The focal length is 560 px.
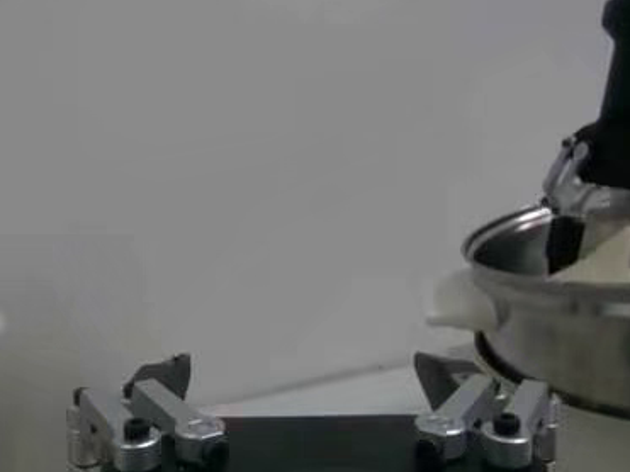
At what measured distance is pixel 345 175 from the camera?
74.3cm

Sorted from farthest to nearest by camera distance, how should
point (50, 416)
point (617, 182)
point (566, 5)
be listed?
point (50, 416) > point (566, 5) > point (617, 182)

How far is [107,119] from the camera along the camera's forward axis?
72.6 centimetres

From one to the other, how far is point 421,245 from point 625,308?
1.563 feet

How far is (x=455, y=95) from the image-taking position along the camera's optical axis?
730 millimetres

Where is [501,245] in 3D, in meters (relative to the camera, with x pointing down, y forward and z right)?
(0.008, 0.477, 0.153)

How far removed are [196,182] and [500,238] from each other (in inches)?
16.34

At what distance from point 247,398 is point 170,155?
1.155ft

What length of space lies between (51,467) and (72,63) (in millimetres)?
583

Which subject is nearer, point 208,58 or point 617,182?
point 617,182

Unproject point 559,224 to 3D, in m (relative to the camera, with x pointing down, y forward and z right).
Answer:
(-0.008, 0.406, 0.170)

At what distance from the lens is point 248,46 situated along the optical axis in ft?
2.35

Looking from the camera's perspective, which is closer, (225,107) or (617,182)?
(617,182)

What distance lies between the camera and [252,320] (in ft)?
2.53

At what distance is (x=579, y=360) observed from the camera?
12.26 inches

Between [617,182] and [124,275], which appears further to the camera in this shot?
[124,275]

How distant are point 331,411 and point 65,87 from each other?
0.54 meters

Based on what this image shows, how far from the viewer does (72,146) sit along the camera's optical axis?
2.395 ft

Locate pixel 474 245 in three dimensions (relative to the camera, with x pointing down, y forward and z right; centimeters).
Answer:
(0.7, 44.6, 12.3)

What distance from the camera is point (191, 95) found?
0.72 meters

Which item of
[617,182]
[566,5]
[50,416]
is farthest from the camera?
[50,416]

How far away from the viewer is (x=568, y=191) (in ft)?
1.31

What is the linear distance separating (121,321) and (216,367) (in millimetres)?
148
